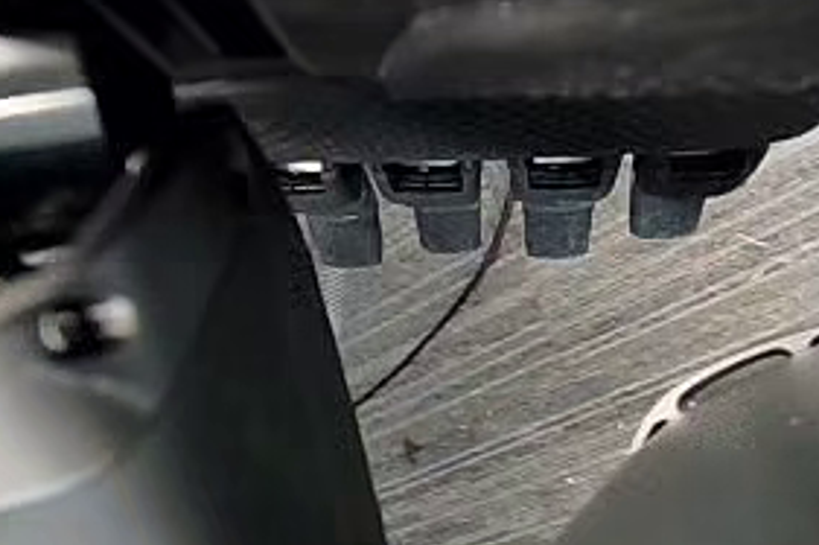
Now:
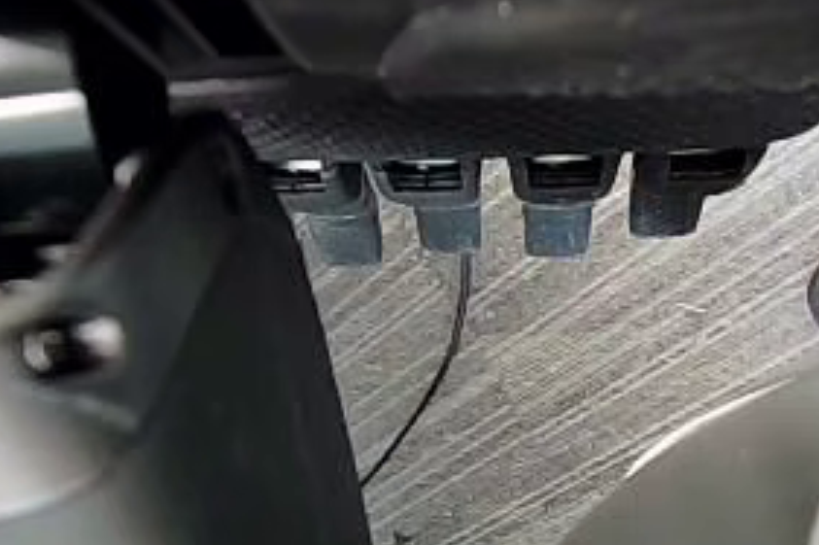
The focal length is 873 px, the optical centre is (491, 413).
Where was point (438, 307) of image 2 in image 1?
hidden
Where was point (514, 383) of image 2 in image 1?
[551, 299]
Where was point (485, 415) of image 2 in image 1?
[515, 329]
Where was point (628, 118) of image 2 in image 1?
on the gripper
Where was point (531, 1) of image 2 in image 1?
on the gripper
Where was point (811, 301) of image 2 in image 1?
out of view
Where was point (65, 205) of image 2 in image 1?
on the gripper
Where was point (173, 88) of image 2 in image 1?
on the gripper
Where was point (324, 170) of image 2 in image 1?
on the gripper
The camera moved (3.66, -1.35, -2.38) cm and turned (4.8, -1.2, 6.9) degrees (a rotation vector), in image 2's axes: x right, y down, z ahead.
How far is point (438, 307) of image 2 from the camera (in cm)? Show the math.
In image 1: hidden, so can't triangulate
Depth ≈ 74.9 cm
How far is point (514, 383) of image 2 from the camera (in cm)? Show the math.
In image 1: (551, 299)
Lens distortion: small
Without the rotation = (551, 299) rotated by (-4.8, 1.2, -6.9) degrees = (559, 365)
Shift in x = 559 - 514 = 45 px
Pixels from centre = 559 - 491 = 68 px
Depth = (focal length · move right - pixels from centre · move ahead) / shift = (873 · 3.66 - 68 · (-2.38)) / 45 = (3195.18 - (-161.84)) / 45 = 3357.02 / 45 = 74.6 cm
